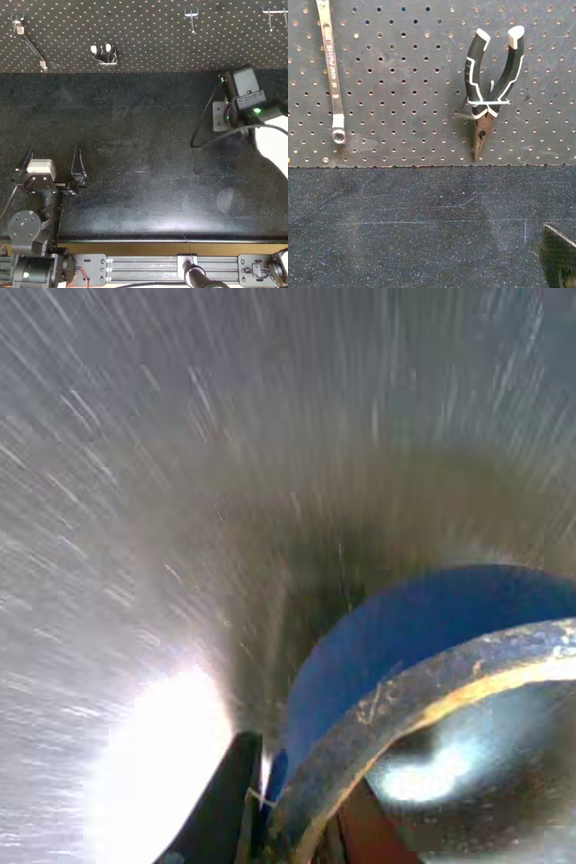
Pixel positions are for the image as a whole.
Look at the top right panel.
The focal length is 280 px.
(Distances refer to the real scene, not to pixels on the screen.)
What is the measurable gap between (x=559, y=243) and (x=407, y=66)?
267mm

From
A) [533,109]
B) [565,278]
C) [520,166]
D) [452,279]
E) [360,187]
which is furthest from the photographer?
[520,166]

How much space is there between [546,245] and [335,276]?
20.4 centimetres

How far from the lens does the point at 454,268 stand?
0.256 meters

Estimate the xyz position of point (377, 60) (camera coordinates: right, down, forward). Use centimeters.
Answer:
(-6.2, -9.4, 31.1)

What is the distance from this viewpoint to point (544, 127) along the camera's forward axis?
37.5 centimetres

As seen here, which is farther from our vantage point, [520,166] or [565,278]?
[520,166]

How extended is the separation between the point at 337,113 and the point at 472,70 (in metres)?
0.165

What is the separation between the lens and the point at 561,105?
0.363 metres

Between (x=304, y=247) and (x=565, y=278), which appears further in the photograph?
(x=304, y=247)

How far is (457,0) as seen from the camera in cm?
29.5

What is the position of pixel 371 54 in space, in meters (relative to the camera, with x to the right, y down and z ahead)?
(-0.068, -0.101, 0.307)

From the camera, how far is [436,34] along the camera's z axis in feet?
1.008

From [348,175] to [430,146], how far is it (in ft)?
0.370

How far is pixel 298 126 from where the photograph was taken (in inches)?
13.20

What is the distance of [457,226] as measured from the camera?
29.9cm

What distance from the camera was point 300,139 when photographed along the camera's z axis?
1.128ft
